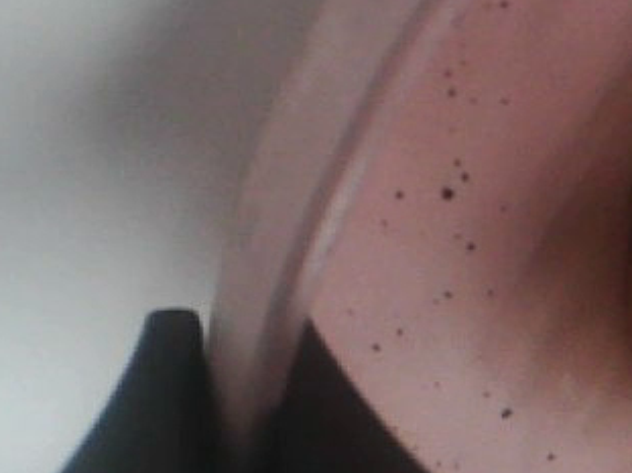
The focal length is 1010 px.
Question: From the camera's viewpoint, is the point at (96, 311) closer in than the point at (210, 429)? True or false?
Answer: False

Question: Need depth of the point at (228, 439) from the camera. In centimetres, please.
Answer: ~10.2cm

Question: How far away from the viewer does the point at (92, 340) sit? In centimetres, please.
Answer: ~18.8cm

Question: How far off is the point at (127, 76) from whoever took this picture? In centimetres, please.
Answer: ~15.9cm

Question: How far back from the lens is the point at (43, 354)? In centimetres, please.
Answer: ~18.8cm

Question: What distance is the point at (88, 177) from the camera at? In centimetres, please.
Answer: ~16.7cm

